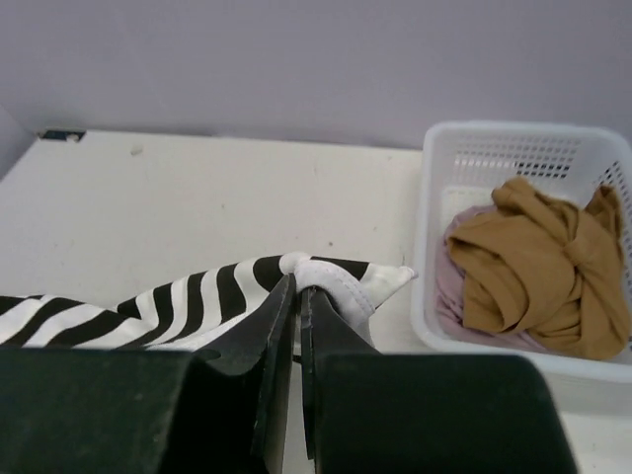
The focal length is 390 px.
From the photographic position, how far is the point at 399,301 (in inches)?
20.96

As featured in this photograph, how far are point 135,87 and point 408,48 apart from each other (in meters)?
0.51

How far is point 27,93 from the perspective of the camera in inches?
31.23

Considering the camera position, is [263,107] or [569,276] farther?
[263,107]

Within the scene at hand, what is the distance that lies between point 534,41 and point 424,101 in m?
0.17

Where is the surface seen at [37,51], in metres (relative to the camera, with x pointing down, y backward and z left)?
(-0.350, -0.701, 0.512)

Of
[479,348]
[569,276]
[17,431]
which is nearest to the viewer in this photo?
[17,431]

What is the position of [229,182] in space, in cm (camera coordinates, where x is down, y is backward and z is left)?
(-11.1, -70.5, 15.8)

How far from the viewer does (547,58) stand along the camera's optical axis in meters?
0.52

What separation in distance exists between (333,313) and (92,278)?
63.5 centimetres

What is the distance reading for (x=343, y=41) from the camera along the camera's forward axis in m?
0.57

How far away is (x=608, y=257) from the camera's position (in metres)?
0.45

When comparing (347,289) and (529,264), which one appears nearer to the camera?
(347,289)

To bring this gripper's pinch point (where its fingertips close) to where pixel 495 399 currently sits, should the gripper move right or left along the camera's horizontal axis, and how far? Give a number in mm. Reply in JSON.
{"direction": "right", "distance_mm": 21}

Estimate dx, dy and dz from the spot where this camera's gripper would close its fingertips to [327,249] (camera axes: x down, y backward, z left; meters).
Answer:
(-0.007, -0.446, -0.023)

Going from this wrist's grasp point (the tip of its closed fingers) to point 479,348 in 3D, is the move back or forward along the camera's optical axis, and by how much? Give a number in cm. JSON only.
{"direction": "forward", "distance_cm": 23.4}

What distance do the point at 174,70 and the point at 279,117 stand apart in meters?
0.20

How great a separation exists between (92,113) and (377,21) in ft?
2.05

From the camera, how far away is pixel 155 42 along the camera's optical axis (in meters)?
0.64

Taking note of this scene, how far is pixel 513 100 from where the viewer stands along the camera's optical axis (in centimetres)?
58.3

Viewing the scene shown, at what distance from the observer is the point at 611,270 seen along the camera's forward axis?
0.44 m

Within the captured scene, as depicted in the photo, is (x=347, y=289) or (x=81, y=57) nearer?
(x=347, y=289)

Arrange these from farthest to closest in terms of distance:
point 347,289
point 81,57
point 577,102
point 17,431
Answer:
point 81,57
point 577,102
point 347,289
point 17,431

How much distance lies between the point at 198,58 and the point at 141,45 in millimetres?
101

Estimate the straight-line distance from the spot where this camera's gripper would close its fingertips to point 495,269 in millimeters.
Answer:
363

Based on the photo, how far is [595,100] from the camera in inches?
21.83

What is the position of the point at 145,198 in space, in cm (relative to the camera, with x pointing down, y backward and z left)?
(-8.1, -70.7, 31.4)
